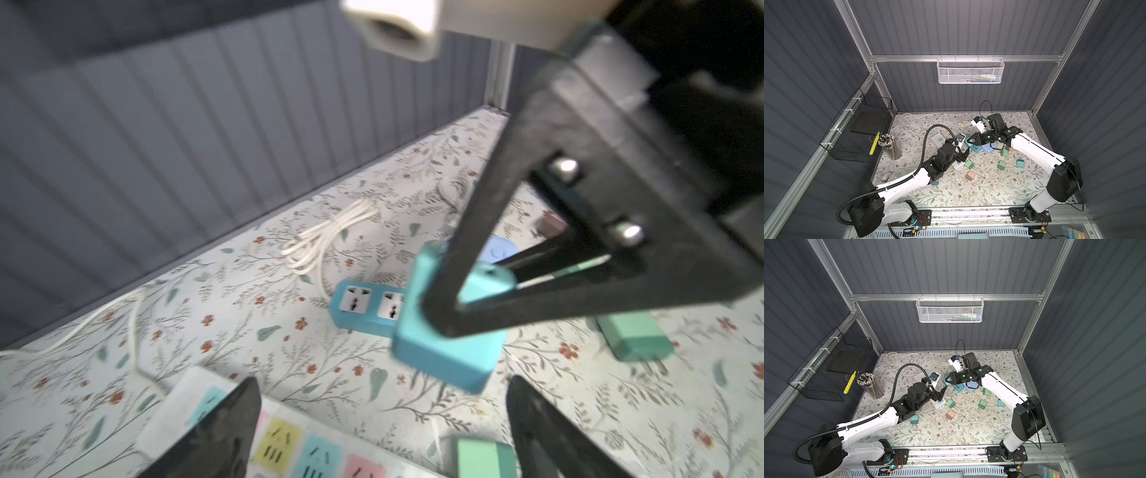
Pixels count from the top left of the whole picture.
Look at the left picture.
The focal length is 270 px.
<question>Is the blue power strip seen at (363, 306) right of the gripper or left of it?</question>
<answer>Left.</answer>
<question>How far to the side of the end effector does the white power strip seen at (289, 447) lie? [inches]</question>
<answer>Left: 3.2 in.</answer>
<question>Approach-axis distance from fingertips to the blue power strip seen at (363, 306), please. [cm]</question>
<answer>About 19.6 cm.</answer>
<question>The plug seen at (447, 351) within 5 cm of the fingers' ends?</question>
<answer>Yep.</answer>
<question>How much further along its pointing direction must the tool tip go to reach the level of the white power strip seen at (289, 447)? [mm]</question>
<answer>About 77 mm.</answer>
